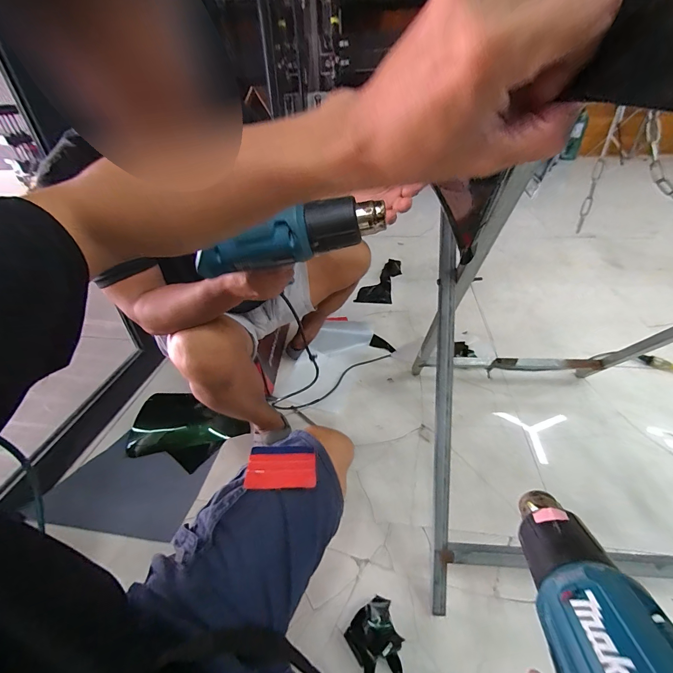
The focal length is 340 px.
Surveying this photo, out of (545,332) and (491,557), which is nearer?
(491,557)

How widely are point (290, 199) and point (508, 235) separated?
89.74 inches

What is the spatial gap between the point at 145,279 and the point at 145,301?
4.3 cm

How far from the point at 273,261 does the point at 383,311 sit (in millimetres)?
1107

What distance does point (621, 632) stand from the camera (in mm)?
189

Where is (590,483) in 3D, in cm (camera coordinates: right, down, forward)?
(61.3, 35.6, 80.6)

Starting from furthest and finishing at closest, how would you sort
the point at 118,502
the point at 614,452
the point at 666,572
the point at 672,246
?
the point at 672,246 > the point at 614,452 > the point at 118,502 > the point at 666,572

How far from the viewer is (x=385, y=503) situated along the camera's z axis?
0.791 m

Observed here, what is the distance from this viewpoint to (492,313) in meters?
1.387

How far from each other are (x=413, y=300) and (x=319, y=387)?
0.670 metres

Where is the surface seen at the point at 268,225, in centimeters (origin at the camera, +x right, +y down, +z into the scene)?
(-7.5, -12.4, 37.6)

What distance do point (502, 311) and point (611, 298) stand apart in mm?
562

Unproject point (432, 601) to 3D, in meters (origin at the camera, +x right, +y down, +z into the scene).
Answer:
(0.181, 0.497, 0.627)

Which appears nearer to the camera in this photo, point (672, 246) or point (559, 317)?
point (559, 317)

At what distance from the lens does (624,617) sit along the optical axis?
19.6 centimetres

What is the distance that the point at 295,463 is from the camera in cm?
50.7

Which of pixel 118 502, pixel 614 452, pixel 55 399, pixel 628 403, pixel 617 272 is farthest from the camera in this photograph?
pixel 617 272

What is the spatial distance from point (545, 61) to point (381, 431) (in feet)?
3.010

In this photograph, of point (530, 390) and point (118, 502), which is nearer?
point (118, 502)

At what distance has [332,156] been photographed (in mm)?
185

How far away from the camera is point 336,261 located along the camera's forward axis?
0.990 metres

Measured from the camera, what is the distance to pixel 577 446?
0.905 m

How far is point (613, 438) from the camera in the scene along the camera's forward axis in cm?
92.1
